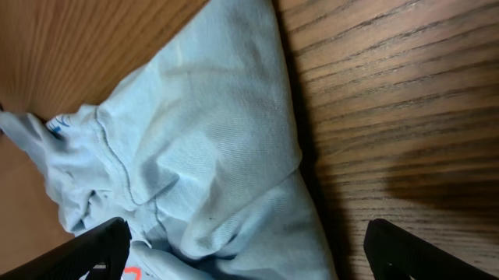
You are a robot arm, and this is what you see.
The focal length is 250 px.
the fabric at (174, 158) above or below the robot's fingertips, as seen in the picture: above
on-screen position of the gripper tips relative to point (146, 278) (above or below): above
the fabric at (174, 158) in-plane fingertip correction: left: 1.6 in, up: 0.1 in
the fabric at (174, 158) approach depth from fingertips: 2.1 in
